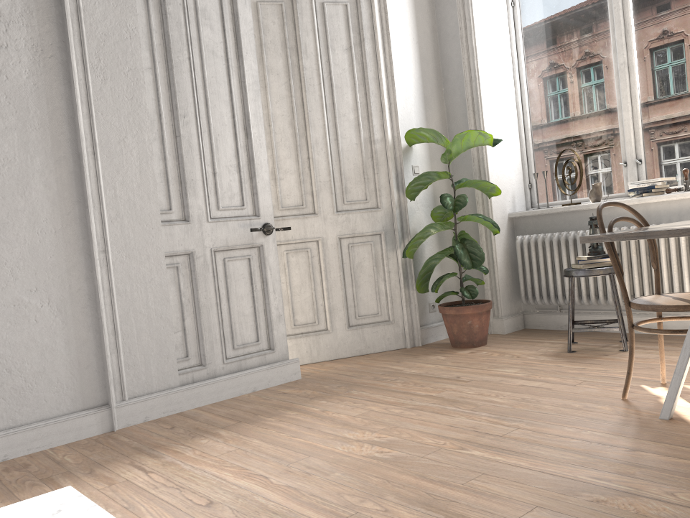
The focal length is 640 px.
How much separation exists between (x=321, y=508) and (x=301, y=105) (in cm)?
318

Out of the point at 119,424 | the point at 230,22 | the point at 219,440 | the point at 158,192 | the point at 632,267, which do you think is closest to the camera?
the point at 219,440

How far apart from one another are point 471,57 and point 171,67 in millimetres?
2424

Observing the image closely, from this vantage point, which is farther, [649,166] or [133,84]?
[649,166]

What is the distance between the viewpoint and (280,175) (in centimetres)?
456

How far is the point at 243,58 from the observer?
4000mm

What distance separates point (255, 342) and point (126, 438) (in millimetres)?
1057

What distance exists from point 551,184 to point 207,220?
285cm

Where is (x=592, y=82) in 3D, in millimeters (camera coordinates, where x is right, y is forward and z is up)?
(1859, 4807, 1320)

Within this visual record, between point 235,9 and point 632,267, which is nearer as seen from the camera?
point 235,9

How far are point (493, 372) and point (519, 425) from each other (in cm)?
103

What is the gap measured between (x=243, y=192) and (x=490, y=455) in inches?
89.6

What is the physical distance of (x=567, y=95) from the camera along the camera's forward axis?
497 centimetres

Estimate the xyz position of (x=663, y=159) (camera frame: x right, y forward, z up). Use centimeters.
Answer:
(222, 448, 69)

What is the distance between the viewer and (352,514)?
6.65 feet

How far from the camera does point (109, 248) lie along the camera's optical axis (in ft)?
11.0

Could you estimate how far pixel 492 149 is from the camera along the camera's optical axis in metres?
5.02

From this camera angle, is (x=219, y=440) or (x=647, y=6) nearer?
(x=219, y=440)

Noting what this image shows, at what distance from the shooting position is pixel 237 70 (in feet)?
13.1

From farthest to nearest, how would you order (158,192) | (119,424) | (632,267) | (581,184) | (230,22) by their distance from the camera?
(581,184)
(632,267)
(230,22)
(158,192)
(119,424)

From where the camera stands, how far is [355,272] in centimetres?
473

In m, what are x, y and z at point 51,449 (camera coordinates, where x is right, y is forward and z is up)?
(-1.44, 3.09, -0.93)

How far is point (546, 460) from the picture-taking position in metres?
2.31
